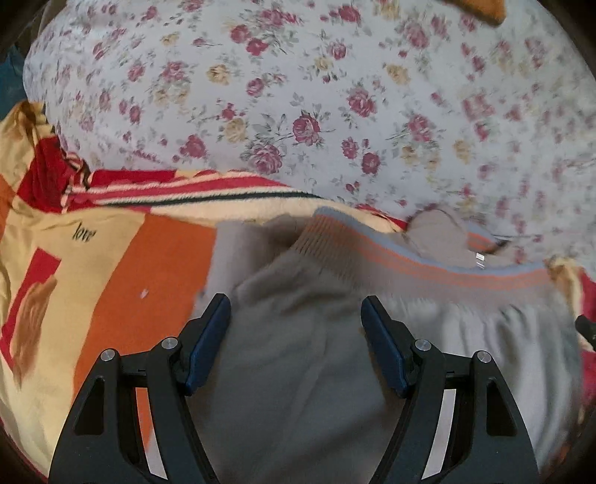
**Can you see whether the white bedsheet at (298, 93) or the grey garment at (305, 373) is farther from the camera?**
the white bedsheet

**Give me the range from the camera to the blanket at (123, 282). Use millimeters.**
147 mm

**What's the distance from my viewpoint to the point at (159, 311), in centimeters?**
14 cm

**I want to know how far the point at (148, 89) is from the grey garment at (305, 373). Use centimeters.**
30 cm

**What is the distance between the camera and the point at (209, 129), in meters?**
0.19 m

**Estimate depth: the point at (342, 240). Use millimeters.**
150 mm

